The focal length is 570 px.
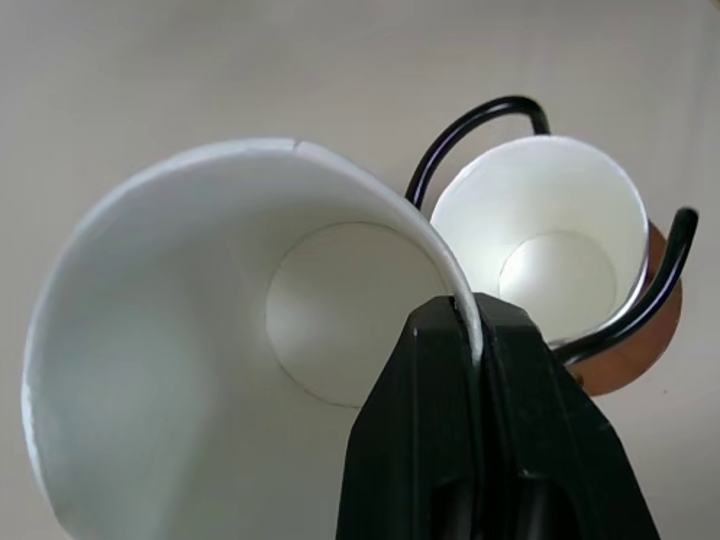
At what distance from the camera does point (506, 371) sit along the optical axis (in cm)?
6.8

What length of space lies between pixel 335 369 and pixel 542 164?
0.360ft

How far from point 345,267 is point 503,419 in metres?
0.091

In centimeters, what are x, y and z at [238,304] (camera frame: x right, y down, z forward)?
(-3.0, 0.9, 14.5)

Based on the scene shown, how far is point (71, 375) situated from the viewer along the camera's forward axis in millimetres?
87

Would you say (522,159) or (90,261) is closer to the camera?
(90,261)

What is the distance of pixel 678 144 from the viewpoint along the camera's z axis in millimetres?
260

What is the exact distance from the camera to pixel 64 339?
0.085 m

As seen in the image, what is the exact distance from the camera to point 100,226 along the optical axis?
3.16 inches

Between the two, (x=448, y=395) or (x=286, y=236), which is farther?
(x=286, y=236)

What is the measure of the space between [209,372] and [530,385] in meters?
0.086

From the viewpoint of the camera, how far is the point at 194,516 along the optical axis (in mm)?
102

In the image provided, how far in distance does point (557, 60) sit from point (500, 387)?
0.270 m

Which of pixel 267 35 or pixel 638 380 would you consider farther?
pixel 267 35

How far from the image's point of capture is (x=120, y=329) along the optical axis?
0.097 m

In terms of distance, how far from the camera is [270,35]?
1.211ft

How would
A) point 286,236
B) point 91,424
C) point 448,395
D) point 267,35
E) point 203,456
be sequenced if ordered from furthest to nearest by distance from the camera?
point 267,35 → point 286,236 → point 203,456 → point 91,424 → point 448,395

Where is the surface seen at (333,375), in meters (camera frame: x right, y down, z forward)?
(-0.007, 0.030, 0.160)

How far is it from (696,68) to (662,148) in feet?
0.144

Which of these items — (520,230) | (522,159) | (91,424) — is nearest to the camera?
(91,424)

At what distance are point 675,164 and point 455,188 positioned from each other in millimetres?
128

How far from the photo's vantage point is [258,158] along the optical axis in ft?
0.244

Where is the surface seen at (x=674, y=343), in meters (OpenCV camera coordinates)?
(0.139, 0.033, 0.244)
